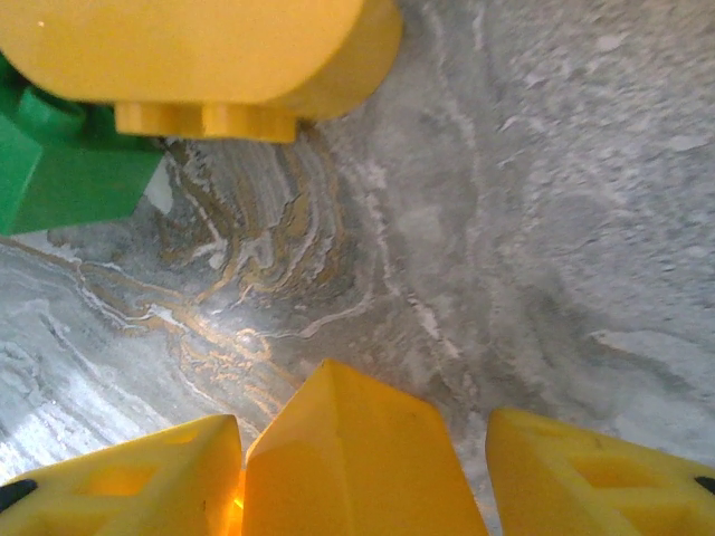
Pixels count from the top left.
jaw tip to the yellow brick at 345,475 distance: 28 millimeters
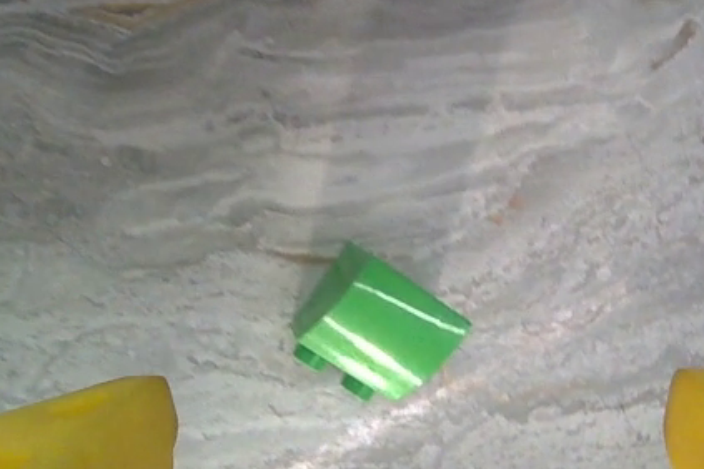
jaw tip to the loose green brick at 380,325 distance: 67 millimeters
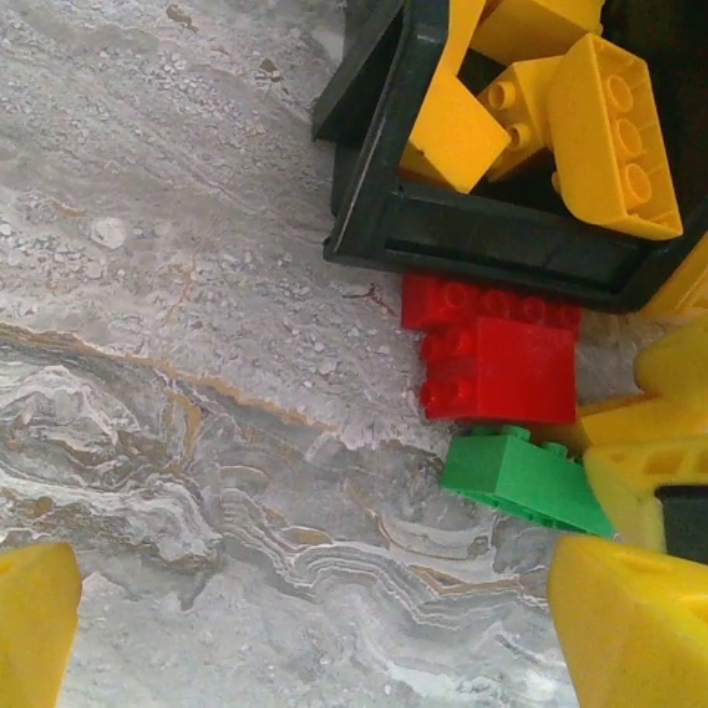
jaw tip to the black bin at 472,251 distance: 122 millimeters
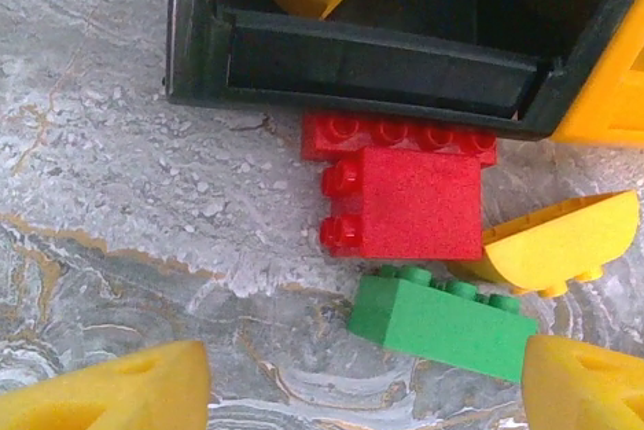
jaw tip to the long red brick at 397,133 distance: 88 millimeters
